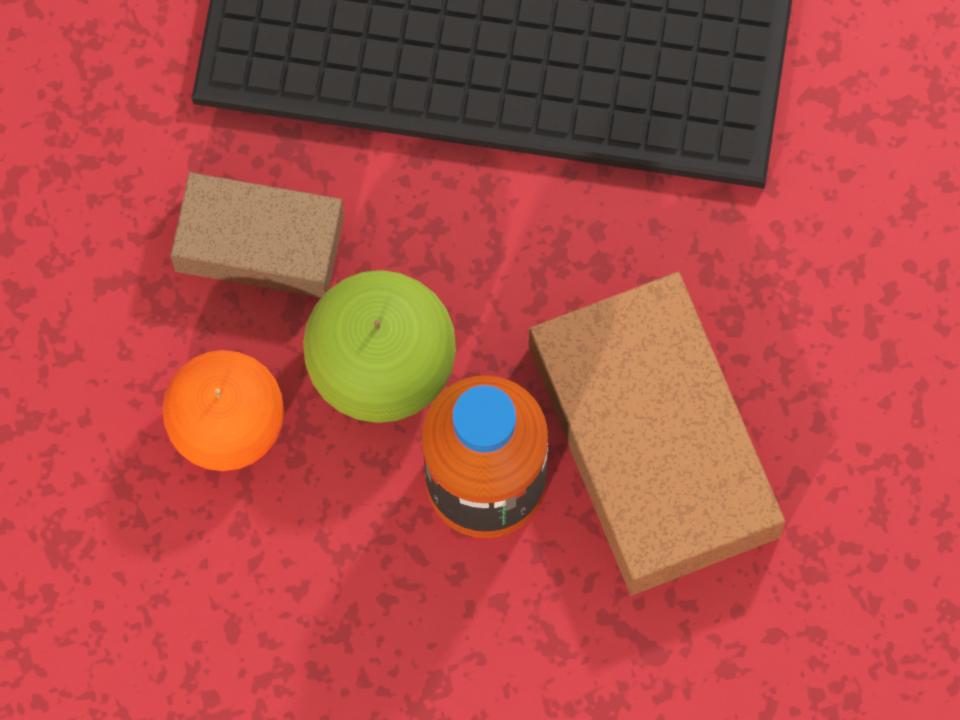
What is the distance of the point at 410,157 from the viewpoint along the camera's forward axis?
2016 mm

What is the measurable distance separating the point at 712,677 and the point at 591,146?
28.2cm

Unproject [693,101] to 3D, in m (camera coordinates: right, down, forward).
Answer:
(0.110, -0.134, 2.005)

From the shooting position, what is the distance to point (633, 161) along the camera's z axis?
2.00m

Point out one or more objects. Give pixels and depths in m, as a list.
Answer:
- bottle (485,456): 1.859 m

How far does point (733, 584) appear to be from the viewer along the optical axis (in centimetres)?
195.4

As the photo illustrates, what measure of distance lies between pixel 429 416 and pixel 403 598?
11.7 centimetres

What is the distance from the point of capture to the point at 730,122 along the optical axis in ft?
6.57

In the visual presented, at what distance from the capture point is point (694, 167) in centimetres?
199.9

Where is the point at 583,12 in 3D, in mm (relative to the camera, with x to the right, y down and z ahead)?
(54, -181, 2019)

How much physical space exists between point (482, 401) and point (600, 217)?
0.636ft

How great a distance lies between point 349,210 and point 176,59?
0.12m

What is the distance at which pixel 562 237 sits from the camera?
6.574 ft

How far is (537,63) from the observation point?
2015mm

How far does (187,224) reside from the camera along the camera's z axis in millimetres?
1976
